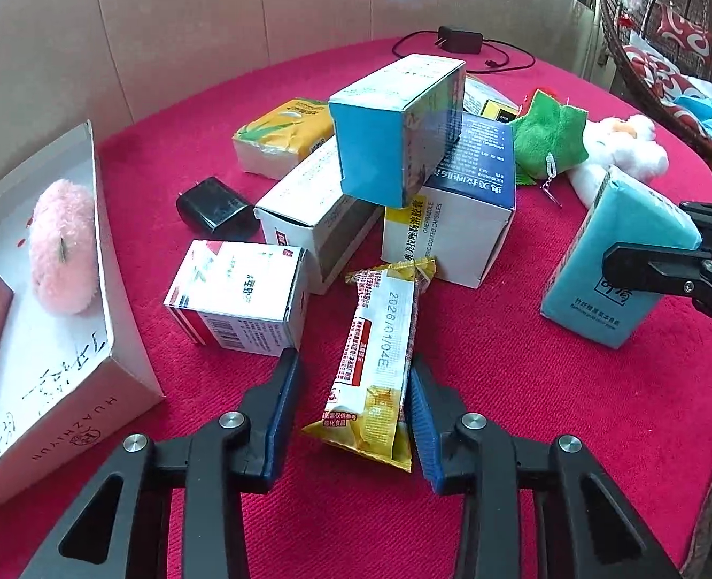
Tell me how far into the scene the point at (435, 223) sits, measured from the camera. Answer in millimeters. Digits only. 129
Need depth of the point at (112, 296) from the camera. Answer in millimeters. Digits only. 106
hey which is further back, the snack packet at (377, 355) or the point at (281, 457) snack packet at (377, 355)
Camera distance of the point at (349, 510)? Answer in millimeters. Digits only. 95
